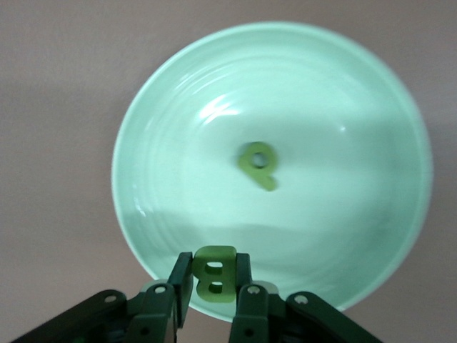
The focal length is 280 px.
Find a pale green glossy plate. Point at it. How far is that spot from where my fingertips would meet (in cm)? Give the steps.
Where the fingertips would meet: pixel (213, 279), depth ≈ 16.4 cm
Pale green glossy plate: pixel (295, 88), depth ≈ 18.2 cm
Forward = object depth − fingertip depth = 18.2 − 16.4 = 1.8 cm
Right of the fingertips ≈ 5.3 cm
Down from the fingertips ≈ -11.9 cm
Straight-line distance = √(forward² + right² + down²) = √(1.8² + 5.3² + (-11.9)²) = 13.2 cm
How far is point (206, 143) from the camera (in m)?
0.195
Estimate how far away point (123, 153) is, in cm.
18.1
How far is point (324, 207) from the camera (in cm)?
19.9
